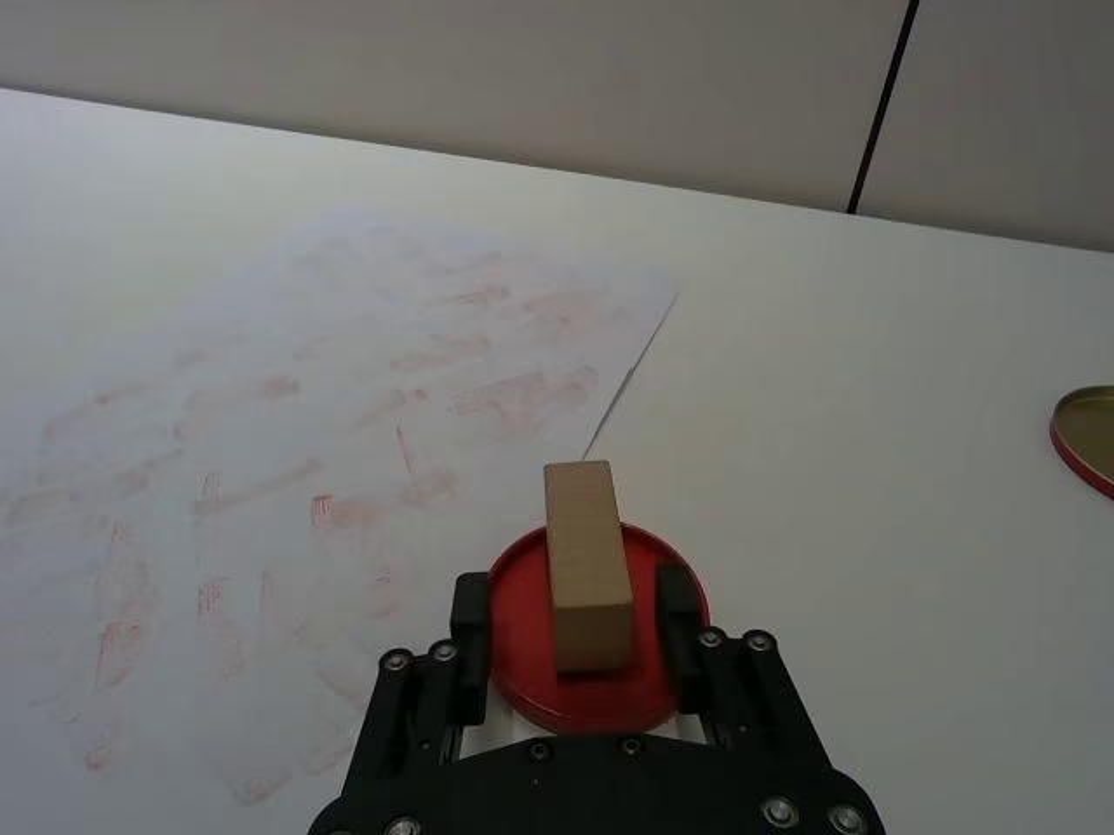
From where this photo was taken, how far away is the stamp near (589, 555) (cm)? About 16.0 cm.
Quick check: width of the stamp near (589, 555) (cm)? About 1.8 cm across.
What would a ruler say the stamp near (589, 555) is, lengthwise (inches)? My estimate is 2.1 in.
